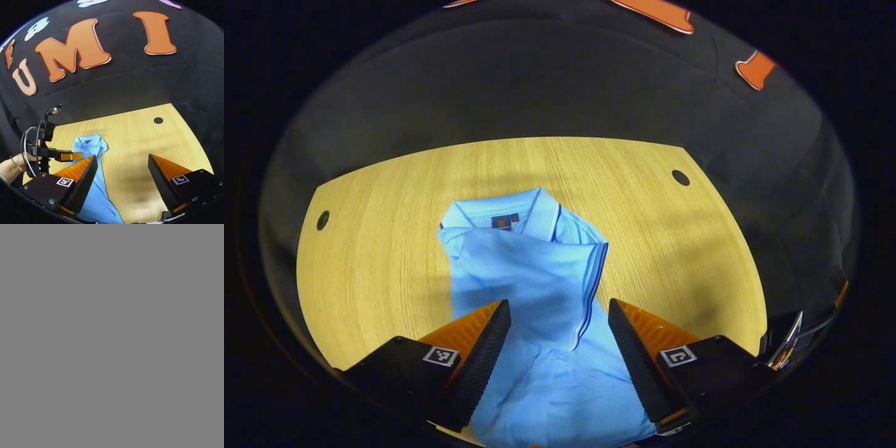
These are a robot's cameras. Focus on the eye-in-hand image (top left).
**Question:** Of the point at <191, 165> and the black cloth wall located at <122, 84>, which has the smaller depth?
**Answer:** the point at <191, 165>

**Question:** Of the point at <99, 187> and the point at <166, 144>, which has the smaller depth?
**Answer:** the point at <99, 187>

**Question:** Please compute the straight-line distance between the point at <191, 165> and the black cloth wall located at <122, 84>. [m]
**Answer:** approx. 0.537 metres

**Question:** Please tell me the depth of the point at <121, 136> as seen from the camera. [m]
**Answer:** approx. 0.506 metres

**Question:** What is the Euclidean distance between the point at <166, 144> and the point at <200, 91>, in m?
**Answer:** approx. 0.432 metres

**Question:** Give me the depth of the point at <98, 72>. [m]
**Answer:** approx. 0.453 metres

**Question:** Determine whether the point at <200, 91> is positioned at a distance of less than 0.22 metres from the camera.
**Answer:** no

